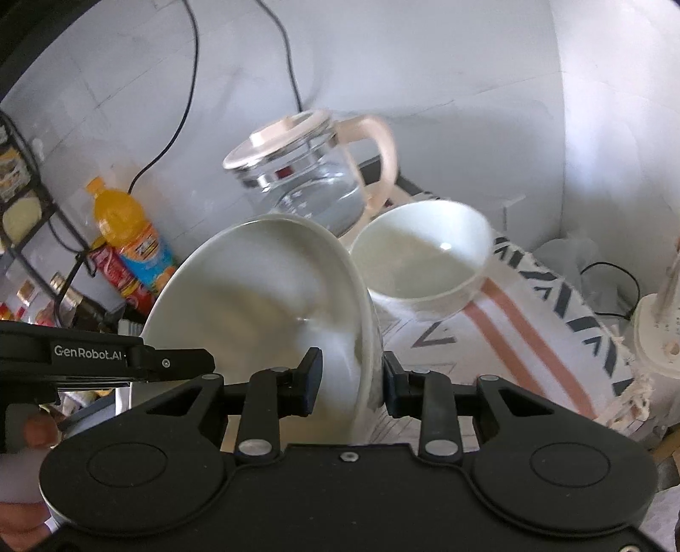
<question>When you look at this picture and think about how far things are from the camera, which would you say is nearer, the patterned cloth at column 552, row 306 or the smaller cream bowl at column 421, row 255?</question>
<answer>the patterned cloth</answer>
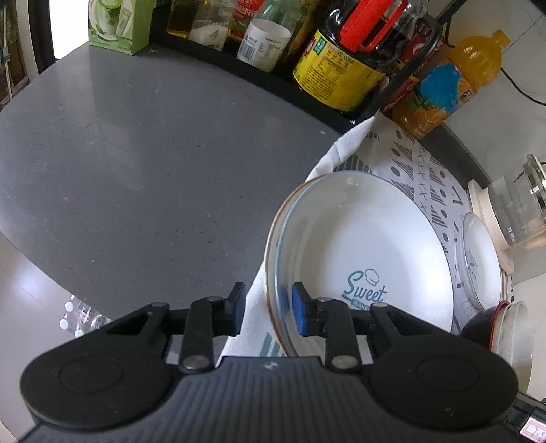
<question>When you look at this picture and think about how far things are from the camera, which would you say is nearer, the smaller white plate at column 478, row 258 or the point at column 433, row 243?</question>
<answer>the point at column 433, row 243</answer>
